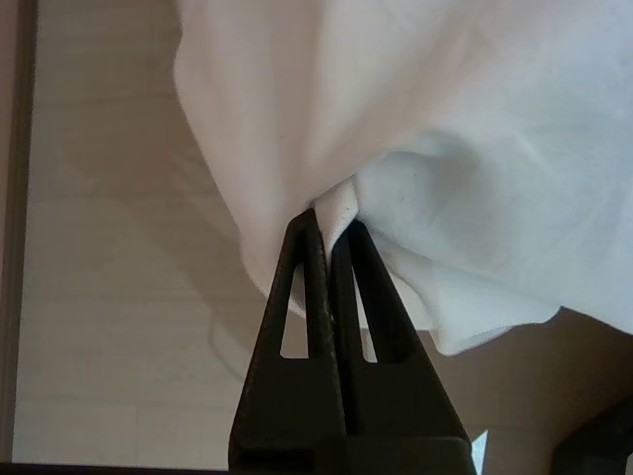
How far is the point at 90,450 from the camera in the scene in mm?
817

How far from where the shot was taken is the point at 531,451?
2.496 feet

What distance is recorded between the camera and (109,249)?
809mm

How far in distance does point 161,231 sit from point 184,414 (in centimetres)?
34.0

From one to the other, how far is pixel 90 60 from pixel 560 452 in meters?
1.079

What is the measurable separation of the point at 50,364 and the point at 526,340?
87.3cm

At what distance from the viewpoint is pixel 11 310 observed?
31.70 inches

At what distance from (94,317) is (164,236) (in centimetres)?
21.1

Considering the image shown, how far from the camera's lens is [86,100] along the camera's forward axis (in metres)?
0.825

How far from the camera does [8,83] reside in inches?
32.23

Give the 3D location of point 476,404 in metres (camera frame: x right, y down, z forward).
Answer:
(0.270, 0.284, 0.772)

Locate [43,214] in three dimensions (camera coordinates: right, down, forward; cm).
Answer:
(-53.2, -4.6, 82.6)

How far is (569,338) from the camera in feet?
2.479

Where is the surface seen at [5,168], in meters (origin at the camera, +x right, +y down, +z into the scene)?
(-0.597, -0.132, 0.808)

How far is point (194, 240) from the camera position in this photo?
0.792m

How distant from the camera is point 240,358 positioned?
0.786m

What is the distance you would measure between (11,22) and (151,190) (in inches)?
17.37

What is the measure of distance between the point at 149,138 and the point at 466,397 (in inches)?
28.71
